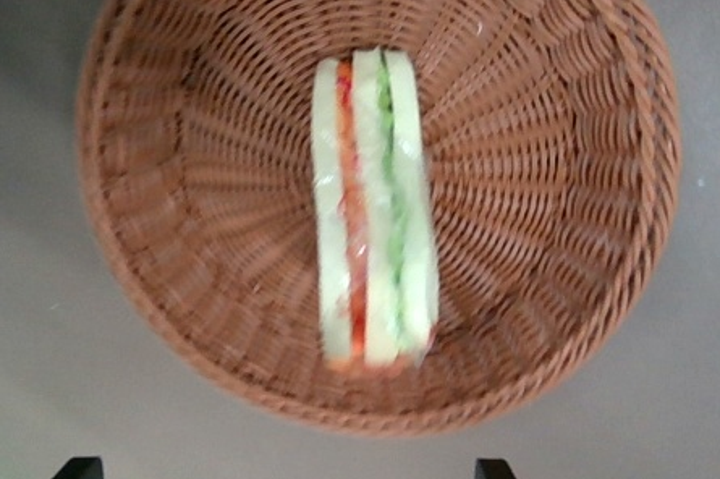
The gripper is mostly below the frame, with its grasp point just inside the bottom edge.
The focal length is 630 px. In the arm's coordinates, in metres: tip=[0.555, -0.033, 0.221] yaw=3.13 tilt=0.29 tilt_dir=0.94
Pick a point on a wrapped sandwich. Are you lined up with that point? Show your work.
Wrapped sandwich: pixel (374, 204)
Spot straight below the gripper: (354, 290)
Offset right in the picture ≈ 0.005 m
Offset up in the picture ≈ 0.029 m
Picture right, in the arm's axes = (cos(yaw), sin(yaw)) = (cos(3.13), sin(3.13)) = (-1.000, 0.012)
Picture up, in the arm's axes = (-sin(yaw), cos(yaw)) = (-0.012, -1.000)
Move = offset right * picture right + offset up * picture up = 0.005 * (-1.000, 0.012) + 0.029 * (-0.012, -1.000) = (-0.005, -0.029) m
New position = tip + move = (0.555, -0.033) + (-0.005, -0.029) = (0.550, -0.062) m
Length of the move = sqrt((-0.005)^2 + (-0.029)^2) = 0.029 m
Lined up (within 0.02 m)? 0.029 >= 0.02, so no
